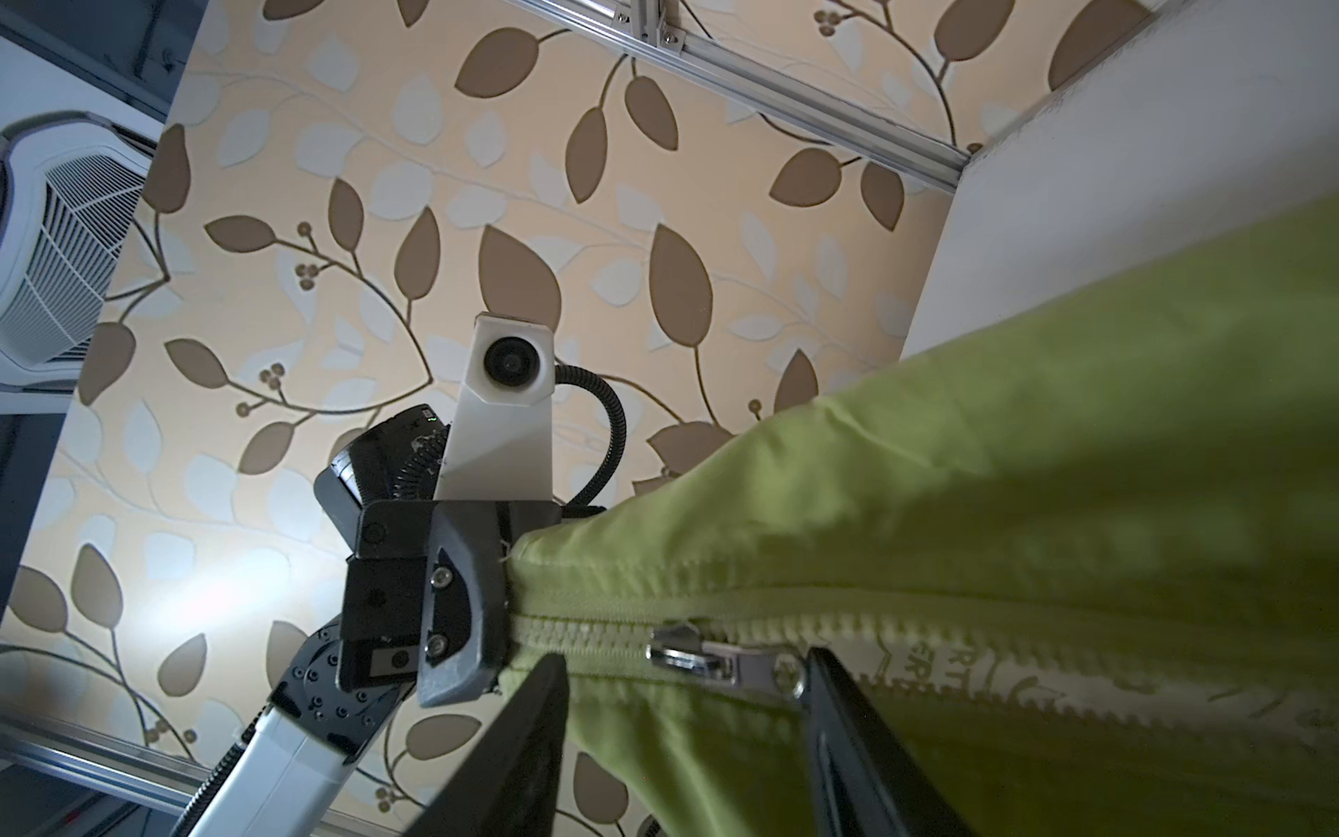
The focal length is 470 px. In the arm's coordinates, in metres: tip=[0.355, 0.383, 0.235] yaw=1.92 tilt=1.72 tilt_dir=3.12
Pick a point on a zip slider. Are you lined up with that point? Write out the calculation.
Zip slider: at (760, 669)
Going straight down, the gripper lands at: (736, 697)
Gap right in the picture ~ 0.005 m
Gap up in the picture ~ 0.002 m
Picture right, in the arm's axes = (cos(yaw), sin(yaw)) = (cos(1.92), sin(1.92)) = (-0.342, 0.940)
Picture up, in the arm's axes = (-sin(yaw), cos(yaw)) = (-0.940, -0.342)
Move = gap right * picture right + gap up * picture up = 0.005 * (-0.342, 0.940) + 0.002 * (-0.940, -0.342) = (-0.004, 0.004) m
Goal = tip + move = (0.355, 0.383) + (-0.004, 0.004) = (0.351, 0.387) m
Length of the move = sqrt((-0.004)**2 + 0.004**2) = 0.006 m
Lined up (within 0.02 m)? 0.006 < 0.02, so yes
